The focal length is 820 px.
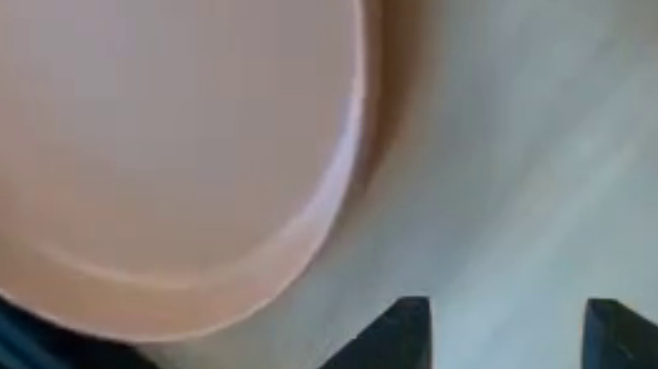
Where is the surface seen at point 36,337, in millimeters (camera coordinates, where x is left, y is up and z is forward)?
(88, -47, 261)

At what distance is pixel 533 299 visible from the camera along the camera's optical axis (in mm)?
186

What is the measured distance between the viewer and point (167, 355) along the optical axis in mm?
261

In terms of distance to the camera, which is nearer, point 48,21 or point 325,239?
point 325,239

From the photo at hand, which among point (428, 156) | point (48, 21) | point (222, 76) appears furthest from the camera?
point (48, 21)

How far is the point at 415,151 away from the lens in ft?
0.612

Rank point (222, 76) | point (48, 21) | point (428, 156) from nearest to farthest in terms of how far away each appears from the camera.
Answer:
point (428, 156) → point (222, 76) → point (48, 21)

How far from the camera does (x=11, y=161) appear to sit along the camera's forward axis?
25.9 cm

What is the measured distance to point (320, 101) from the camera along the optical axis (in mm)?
194

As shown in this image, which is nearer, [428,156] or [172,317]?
[428,156]

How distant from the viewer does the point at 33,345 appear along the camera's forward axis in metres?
0.261

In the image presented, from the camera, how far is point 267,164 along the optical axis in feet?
0.688

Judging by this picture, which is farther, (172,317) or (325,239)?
(172,317)

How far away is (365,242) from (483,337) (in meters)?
0.038

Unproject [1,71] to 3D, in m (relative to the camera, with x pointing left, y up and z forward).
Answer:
(0.091, 0.032, 0.245)

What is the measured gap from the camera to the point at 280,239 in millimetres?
218

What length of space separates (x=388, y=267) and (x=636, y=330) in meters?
0.117

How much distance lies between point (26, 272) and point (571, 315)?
0.163m

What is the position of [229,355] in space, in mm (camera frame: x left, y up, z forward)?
(28, -51, 247)

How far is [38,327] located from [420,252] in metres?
0.132

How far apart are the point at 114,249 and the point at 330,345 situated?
2.89 inches

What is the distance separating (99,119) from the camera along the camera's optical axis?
0.765ft

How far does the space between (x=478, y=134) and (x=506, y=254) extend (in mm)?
30
